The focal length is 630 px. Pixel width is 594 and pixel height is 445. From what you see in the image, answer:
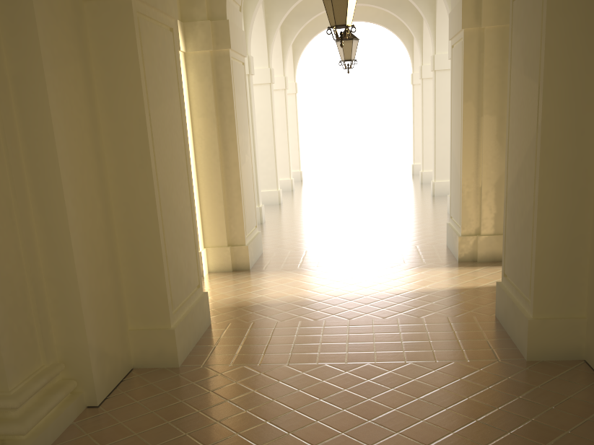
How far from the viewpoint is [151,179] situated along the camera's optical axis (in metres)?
6.23

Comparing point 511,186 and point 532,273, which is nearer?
point 532,273

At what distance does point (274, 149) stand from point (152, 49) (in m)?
13.2

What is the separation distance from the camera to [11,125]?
5.14m

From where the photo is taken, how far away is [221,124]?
34.8ft

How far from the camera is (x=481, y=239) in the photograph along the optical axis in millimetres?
10350

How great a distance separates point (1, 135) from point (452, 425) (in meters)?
4.23

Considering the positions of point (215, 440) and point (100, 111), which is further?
point (100, 111)

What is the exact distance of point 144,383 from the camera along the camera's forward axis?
6083 mm

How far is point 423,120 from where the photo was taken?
22834mm

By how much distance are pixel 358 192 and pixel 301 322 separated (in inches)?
564

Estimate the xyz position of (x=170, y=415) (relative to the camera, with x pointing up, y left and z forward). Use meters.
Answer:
(-1.67, 1.10, 5.33)

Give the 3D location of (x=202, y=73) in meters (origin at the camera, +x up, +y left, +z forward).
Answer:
(2.35, 1.51, 10.41)

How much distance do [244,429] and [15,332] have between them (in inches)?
78.8

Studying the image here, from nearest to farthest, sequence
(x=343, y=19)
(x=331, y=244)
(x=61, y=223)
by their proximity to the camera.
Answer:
1. (x=61, y=223)
2. (x=343, y=19)
3. (x=331, y=244)

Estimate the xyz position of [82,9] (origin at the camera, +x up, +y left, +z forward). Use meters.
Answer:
(1.92, 1.95, 5.99)

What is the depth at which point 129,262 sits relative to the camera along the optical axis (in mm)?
6382

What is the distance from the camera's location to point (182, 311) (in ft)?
22.7

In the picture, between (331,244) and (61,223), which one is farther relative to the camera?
(331,244)

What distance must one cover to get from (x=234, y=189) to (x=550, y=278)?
234 inches

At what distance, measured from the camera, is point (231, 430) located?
4.97 m

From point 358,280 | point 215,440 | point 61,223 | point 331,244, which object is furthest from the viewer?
point 331,244

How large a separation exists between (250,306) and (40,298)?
365 cm
